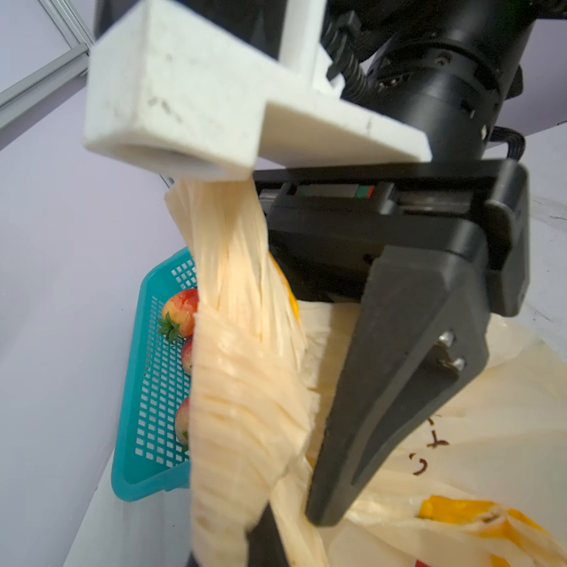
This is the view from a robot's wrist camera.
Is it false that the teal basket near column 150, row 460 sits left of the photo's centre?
no
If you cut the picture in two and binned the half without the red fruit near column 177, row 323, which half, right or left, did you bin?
right
